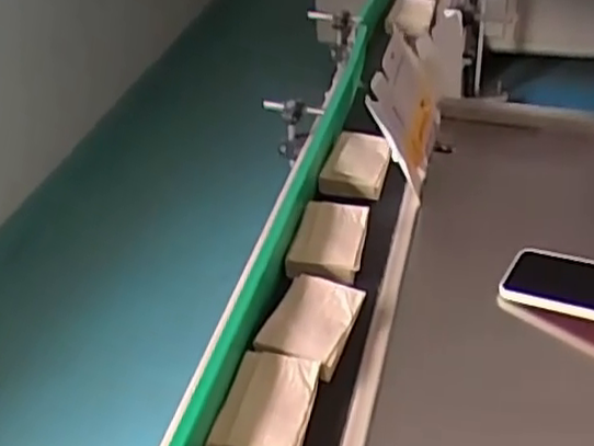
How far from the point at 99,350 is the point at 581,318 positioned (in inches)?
48.61

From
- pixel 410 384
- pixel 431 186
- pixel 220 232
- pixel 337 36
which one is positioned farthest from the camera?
pixel 220 232

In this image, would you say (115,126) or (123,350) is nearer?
(115,126)

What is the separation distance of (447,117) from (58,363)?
106.5 cm

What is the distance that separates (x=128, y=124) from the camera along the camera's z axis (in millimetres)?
1402

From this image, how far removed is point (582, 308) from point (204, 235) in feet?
3.349

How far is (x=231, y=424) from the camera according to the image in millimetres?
615

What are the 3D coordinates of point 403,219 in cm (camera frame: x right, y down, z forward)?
(12.7, -0.4, 89.4)

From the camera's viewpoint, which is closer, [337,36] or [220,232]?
[337,36]

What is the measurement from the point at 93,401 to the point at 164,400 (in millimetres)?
173

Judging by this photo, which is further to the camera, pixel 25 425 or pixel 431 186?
pixel 25 425

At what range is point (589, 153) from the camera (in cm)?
117.8

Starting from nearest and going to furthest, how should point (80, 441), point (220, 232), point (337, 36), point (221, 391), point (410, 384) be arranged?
point (221, 391)
point (410, 384)
point (337, 36)
point (220, 232)
point (80, 441)

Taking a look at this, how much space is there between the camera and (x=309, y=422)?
2.072ft

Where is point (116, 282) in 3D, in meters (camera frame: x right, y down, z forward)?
(-0.386, 0.127, 1.642)

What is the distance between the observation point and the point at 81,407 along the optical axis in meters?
1.765

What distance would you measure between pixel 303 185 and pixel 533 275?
27.8 cm

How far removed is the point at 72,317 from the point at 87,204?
29.3cm

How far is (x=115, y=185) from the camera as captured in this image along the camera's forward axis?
1.494m

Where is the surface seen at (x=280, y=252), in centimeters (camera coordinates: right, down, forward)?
(-1.8, 3.1, 80.6)

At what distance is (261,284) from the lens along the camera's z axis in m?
0.759

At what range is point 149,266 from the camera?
1.644 m

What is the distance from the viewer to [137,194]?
4.971 ft
